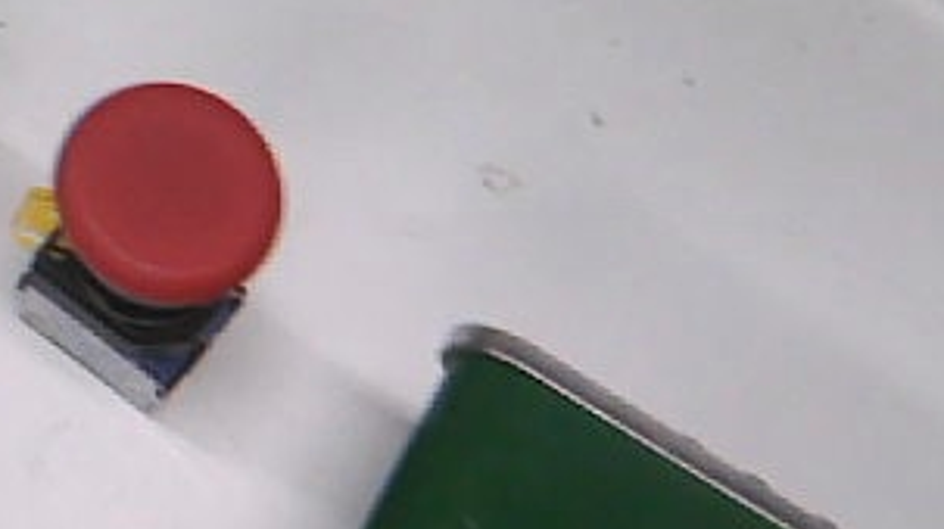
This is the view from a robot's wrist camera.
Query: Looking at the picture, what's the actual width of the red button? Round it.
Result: about 4 centimeters
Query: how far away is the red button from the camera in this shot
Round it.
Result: about 25 centimeters
